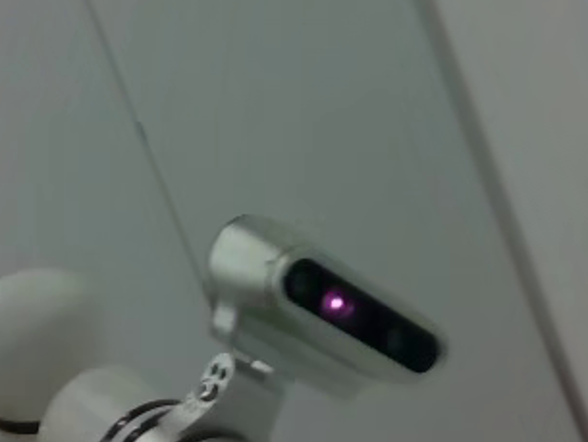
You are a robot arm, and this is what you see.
the point at column 230, row 60 distance to camera (metres): 1.23
the point at column 396, row 441 range from camera (metres): 1.29
range to the point at column 166, row 134 (metres): 1.24
depth reading for the point at column 344, row 182 (metres): 1.25
the point at column 392, row 406 distance to camera (metres): 1.29
depth of the point at column 367, row 265 (metres): 1.27
